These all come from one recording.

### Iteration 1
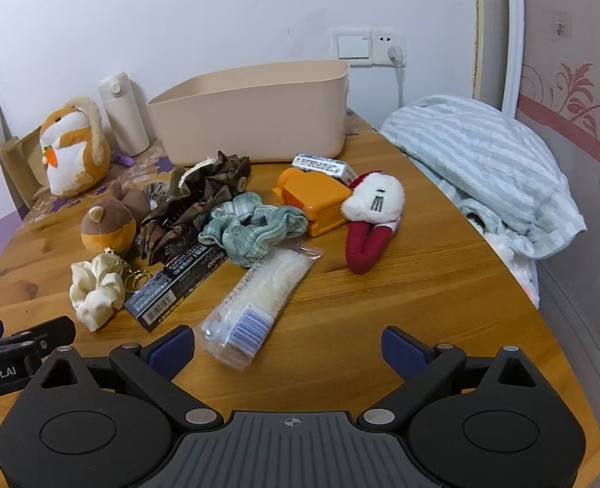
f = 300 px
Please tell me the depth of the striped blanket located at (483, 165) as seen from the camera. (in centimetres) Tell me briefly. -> About 37.6 centimetres.
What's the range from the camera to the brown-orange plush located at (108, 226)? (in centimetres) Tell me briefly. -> Estimated at 25.3 centimetres.
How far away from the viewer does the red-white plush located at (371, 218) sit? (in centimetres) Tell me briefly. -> Depth: 25.8 centimetres.
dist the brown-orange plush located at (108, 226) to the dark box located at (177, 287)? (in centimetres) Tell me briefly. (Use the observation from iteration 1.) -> They're about 10.1 centimetres apart.

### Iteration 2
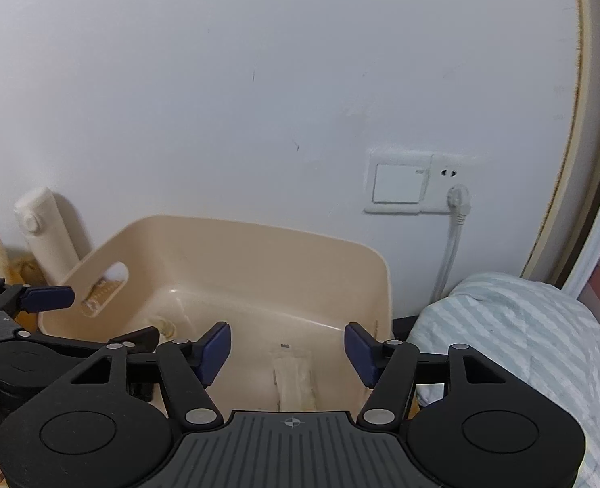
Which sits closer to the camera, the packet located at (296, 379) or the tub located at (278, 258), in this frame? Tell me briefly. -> The nearer one is the packet.
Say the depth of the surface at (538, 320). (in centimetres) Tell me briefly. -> Approximately 27.7 centimetres.
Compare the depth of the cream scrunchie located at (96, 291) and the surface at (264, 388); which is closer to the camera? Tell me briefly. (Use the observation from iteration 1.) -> The surface at (264, 388), by the look of it.
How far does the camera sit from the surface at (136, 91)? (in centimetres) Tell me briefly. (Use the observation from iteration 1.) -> Roughly 50.6 centimetres from the viewpoint.

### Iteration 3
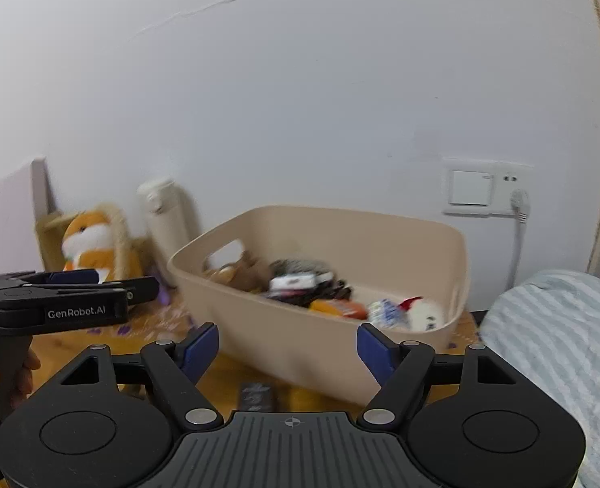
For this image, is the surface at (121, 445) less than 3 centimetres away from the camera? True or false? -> false
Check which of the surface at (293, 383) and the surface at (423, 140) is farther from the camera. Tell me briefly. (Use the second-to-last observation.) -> The farther one is the surface at (423, 140).
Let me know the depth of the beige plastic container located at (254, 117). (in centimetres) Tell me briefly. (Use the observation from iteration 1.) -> About 35.7 centimetres from the camera.
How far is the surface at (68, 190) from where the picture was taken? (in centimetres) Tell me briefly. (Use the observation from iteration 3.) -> The depth is 50.5 centimetres.
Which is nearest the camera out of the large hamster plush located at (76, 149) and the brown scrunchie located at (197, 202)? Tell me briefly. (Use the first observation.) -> The brown scrunchie, I think.
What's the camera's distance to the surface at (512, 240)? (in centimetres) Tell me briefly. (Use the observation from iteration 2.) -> 46.5 centimetres, roughly.
